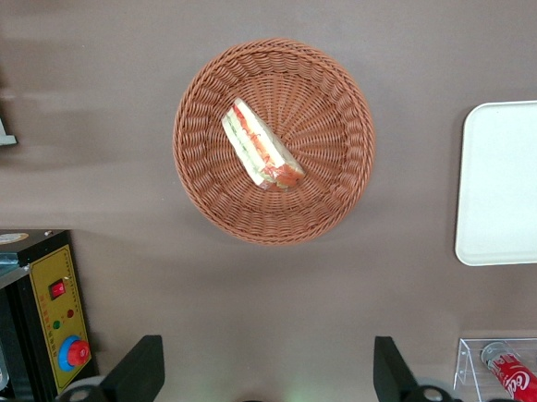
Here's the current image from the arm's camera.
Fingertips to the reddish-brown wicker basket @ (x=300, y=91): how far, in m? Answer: roughly 0.449 meters
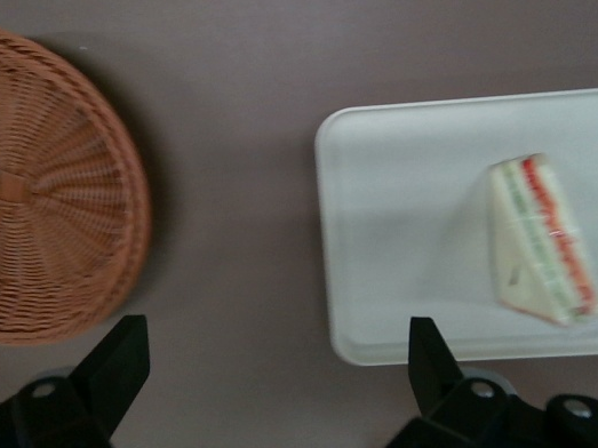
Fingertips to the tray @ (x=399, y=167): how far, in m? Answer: roughly 0.276 meters
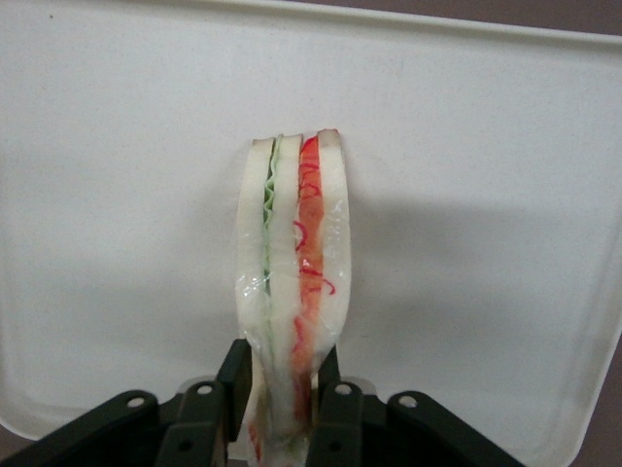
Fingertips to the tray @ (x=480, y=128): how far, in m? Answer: roughly 0.153 meters
